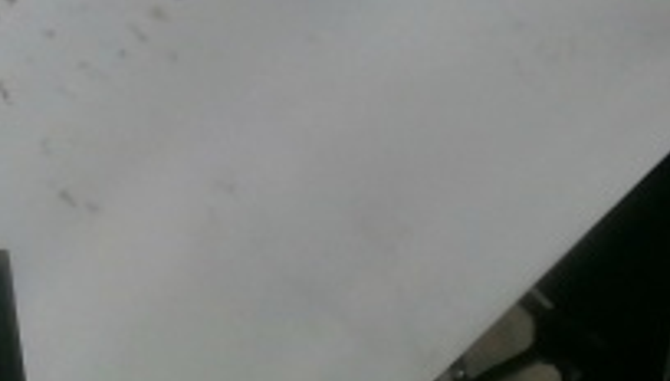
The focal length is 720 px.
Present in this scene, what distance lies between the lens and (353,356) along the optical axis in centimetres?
30.3

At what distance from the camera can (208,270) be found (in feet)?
0.928

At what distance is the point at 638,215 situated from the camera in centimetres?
41.8

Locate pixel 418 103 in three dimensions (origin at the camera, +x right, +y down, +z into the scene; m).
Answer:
(0.033, -0.034, 0.292)

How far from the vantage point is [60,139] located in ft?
0.858

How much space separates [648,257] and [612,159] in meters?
0.133

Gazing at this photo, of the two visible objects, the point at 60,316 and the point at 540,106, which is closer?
the point at 60,316

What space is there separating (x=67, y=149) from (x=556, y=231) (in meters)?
0.205

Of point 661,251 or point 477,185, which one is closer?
point 477,185

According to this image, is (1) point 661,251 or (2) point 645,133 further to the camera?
(1) point 661,251

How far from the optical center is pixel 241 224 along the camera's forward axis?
0.929 feet

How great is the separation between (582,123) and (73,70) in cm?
20.6

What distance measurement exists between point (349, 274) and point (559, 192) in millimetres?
96

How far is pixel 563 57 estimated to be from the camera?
303mm

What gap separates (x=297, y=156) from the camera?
284 mm

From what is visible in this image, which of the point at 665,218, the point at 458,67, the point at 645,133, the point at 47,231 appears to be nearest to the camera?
the point at 47,231

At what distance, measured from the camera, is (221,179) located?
0.278 metres

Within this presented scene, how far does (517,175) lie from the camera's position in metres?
0.307

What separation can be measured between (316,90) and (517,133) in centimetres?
8.6

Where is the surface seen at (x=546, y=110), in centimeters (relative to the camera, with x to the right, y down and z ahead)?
(8.6, -3.3, 30.5)

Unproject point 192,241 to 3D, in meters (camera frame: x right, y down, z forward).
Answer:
(-0.057, 0.020, 0.279)

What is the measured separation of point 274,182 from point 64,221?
83 millimetres

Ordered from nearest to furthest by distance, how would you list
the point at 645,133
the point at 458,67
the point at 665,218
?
1. the point at 458,67
2. the point at 645,133
3. the point at 665,218
